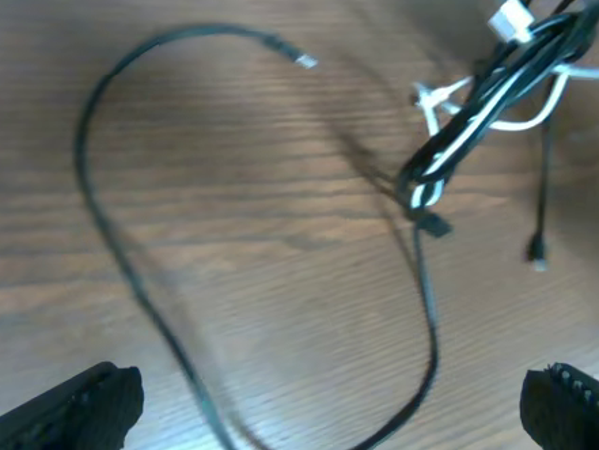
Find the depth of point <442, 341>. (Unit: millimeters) Approximately 313 millimeters
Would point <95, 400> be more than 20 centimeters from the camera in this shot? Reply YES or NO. NO
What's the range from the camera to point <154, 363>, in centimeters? Approximately 24.6 centimeters
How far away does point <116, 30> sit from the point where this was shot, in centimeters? Approximately 27.3 centimeters
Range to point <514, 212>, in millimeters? Approximately 361 millimeters
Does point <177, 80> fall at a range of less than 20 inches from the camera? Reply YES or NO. YES
